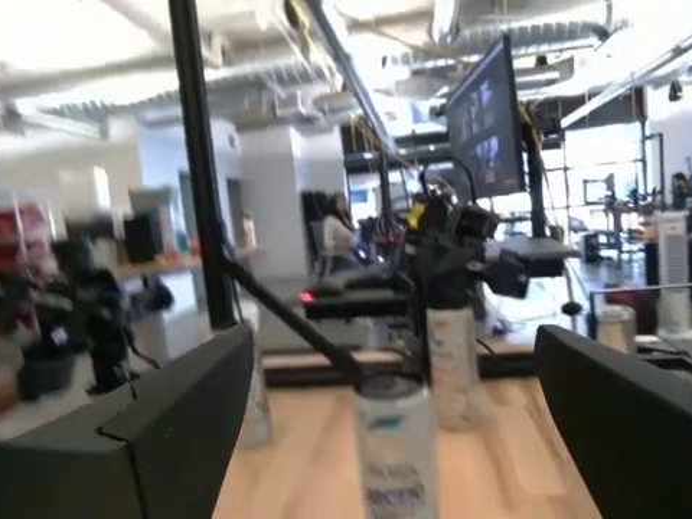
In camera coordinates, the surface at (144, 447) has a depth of 0.06 meters.
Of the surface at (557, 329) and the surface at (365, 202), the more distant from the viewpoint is the surface at (365, 202).
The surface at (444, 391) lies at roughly 0.58 meters from the camera.
